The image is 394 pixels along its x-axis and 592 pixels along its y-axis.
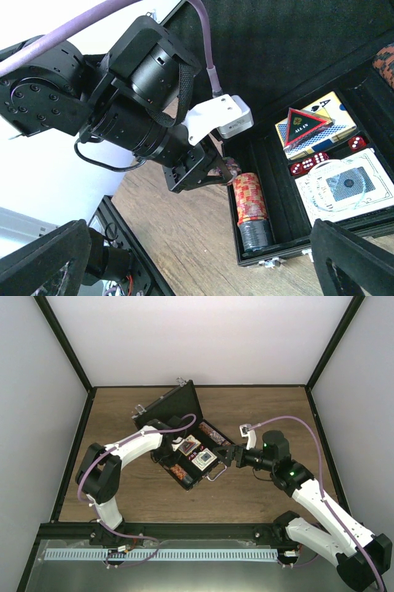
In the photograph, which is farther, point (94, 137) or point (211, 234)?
point (211, 234)

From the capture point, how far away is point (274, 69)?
34.7 cm

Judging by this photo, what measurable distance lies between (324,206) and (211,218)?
20.0cm

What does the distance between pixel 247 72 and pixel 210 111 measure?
0.426 feet

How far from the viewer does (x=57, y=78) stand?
184 mm

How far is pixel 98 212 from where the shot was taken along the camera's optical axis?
753 millimetres

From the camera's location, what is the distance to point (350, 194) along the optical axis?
255 mm

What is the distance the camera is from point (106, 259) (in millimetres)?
464

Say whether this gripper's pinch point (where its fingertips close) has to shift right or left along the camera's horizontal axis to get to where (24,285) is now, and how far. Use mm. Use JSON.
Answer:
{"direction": "left", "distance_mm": 46}

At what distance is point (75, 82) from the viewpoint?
0.20 metres

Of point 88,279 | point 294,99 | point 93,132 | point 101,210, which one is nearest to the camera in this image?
point 93,132

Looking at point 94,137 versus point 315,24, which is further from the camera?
point 315,24

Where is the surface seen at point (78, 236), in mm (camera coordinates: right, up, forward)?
(-43, -32, 87)

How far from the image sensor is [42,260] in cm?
6.8

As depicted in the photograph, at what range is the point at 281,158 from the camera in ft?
1.18

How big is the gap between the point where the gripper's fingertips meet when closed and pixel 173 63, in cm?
14.9

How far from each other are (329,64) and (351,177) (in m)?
0.16

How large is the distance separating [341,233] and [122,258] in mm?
499

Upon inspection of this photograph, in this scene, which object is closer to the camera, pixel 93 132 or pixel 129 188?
pixel 93 132

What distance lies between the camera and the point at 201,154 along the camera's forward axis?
267 mm

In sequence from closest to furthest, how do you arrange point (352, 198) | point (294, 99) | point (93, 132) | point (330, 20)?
point (93, 132) → point (352, 198) → point (330, 20) → point (294, 99)

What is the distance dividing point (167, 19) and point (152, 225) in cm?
40.5

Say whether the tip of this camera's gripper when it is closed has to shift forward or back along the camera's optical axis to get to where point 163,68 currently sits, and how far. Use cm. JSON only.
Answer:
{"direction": "forward", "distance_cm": 10.5}

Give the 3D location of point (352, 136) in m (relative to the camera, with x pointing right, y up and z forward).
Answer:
(0.191, 0.015, 0.288)

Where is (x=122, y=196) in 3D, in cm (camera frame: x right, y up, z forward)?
(-21.1, -14.0, 68.7)

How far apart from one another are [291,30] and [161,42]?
0.685ft

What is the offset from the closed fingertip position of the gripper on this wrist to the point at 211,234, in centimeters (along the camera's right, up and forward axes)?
(2.5, -11.2, 30.9)
